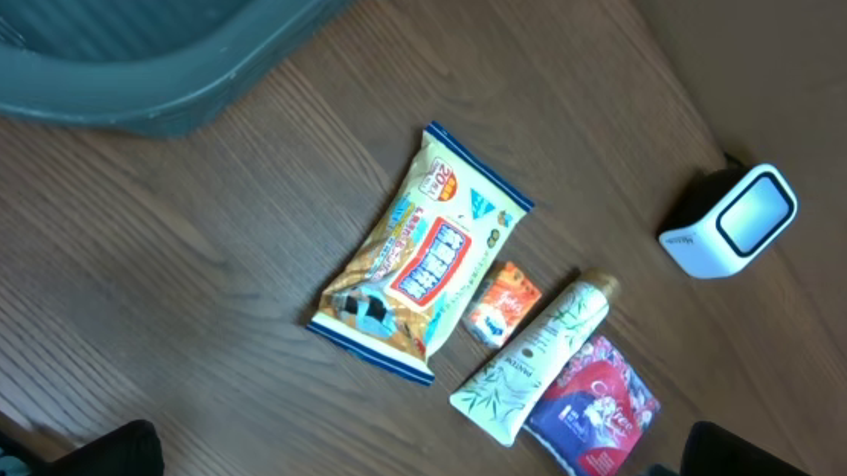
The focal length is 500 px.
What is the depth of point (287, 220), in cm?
44.2
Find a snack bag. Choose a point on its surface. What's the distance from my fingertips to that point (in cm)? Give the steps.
Where the fingertips would meet: at (407, 450), depth ≈ 9.5 cm
Snack bag: at (418, 249), depth ≈ 44.5 cm
Forward = object depth − fingertip depth = 44.5 − 9.5 = 35.0 cm
Right of the fingertips ≈ 0.6 cm
Down from the fingertips ≈ -5.6 cm
Distance = √(forward² + right² + down²) = √(35.0² + 0.6² + (-5.6)²) = 35.5 cm
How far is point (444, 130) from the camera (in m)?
0.468
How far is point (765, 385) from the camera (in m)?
0.693
